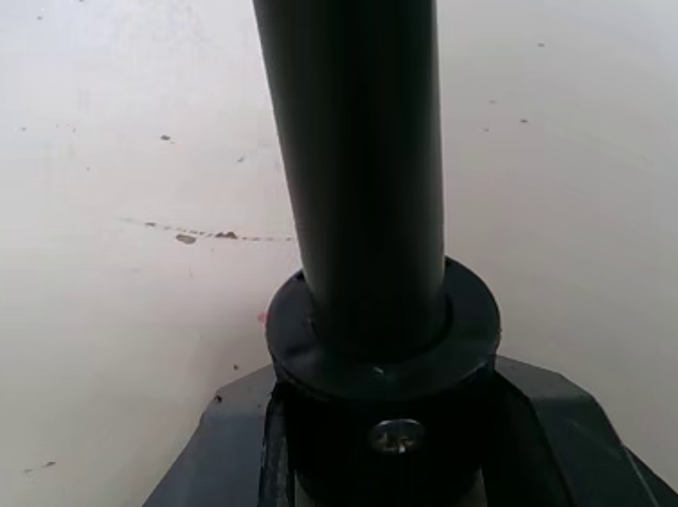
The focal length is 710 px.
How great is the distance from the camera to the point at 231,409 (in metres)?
0.078

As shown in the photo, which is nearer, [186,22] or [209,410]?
[209,410]

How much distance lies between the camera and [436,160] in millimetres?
72

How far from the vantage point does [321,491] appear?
90 mm

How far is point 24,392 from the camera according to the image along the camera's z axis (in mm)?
111

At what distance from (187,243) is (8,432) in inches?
1.92

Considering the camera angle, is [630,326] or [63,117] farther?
[63,117]

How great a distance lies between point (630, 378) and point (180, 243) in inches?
3.30

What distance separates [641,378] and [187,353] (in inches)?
2.86

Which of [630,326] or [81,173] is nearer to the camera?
[630,326]

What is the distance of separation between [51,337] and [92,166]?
1.95 inches

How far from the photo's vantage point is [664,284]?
0.127m

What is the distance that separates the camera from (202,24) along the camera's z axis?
8.03 inches

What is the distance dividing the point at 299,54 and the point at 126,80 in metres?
0.132

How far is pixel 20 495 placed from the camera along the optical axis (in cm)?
9.7

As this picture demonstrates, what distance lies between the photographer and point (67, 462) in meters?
0.101

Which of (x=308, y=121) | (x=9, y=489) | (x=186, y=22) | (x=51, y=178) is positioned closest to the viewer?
(x=308, y=121)

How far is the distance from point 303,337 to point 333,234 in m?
0.017

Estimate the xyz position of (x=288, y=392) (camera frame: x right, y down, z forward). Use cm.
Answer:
(-0.6, 1.6, 8.2)

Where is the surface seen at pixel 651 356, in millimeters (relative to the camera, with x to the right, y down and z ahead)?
(50, 17, 114)

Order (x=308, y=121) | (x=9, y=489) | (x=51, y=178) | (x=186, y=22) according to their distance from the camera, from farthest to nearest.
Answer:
(x=186, y=22) > (x=51, y=178) > (x=9, y=489) > (x=308, y=121)

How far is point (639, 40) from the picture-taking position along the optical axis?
0.197 m

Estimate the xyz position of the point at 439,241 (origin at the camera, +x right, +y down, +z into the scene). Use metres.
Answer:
(0.011, -0.001, 0.079)
